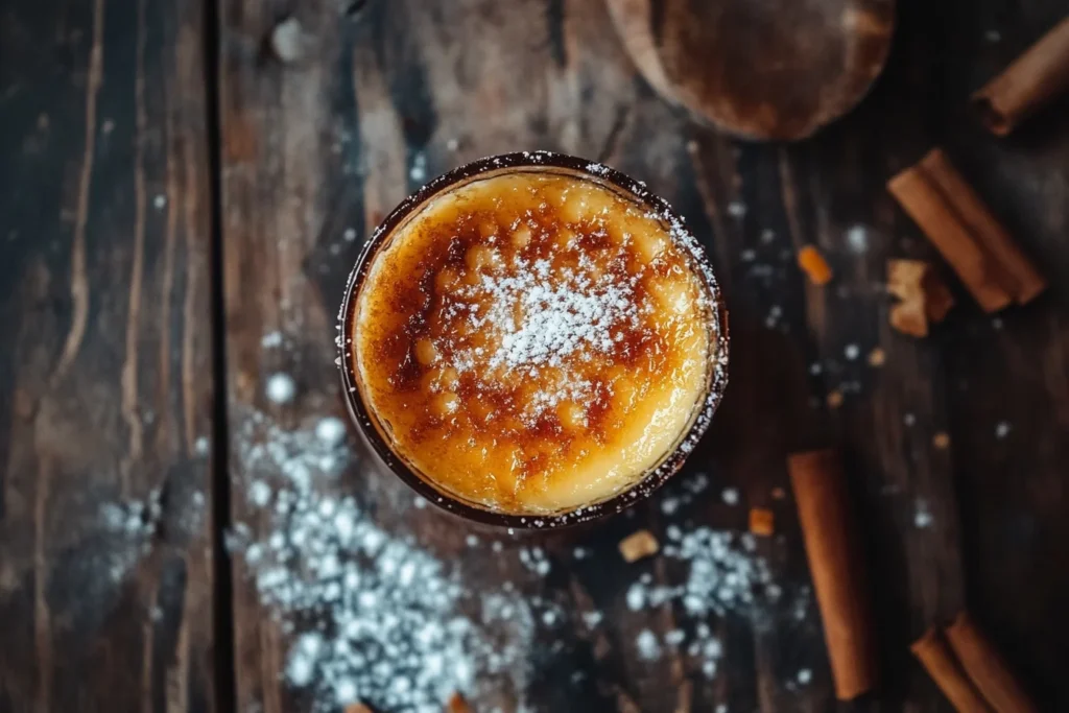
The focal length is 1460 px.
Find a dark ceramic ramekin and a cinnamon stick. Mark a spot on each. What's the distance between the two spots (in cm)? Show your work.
Dark ceramic ramekin: pixel (626, 192), depth ≈ 34.6 cm
Cinnamon stick: pixel (836, 570), depth ≈ 38.0 cm
Offset in the image plane ≈ 11.0 cm
Depth offset = 38.0 - 34.6 = 3.4 cm
Total distance = sqrt(offset in the image plane^2 + depth offset^2) = sqrt(11.0^2 + 3.4^2) = 11.5 cm
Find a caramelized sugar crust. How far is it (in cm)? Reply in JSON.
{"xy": [532, 341], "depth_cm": 34.1}
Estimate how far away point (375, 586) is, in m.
0.388
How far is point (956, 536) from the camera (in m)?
0.390
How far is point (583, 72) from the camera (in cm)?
39.6
